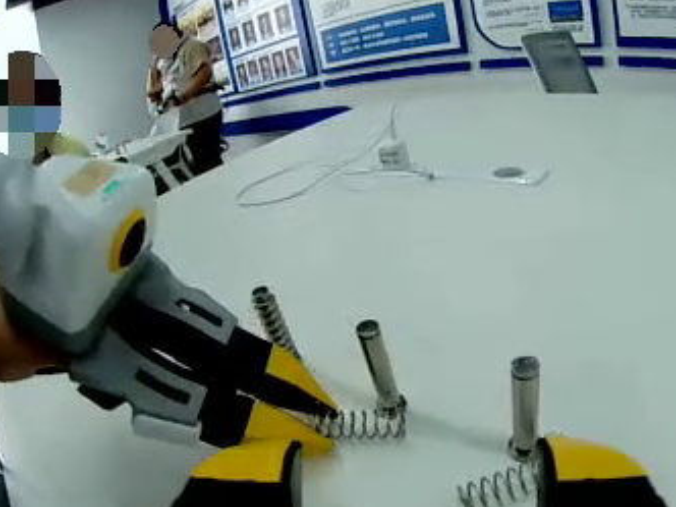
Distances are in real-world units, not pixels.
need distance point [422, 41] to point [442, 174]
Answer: ~213.1 centimeters.
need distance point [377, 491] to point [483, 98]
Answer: ~102.0 centimeters.
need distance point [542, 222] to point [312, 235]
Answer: ~24.0 centimeters.
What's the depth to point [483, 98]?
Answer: ~99.2 centimeters.
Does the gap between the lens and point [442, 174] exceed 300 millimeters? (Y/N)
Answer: Y.
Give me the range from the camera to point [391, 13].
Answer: ~232.6 centimeters.
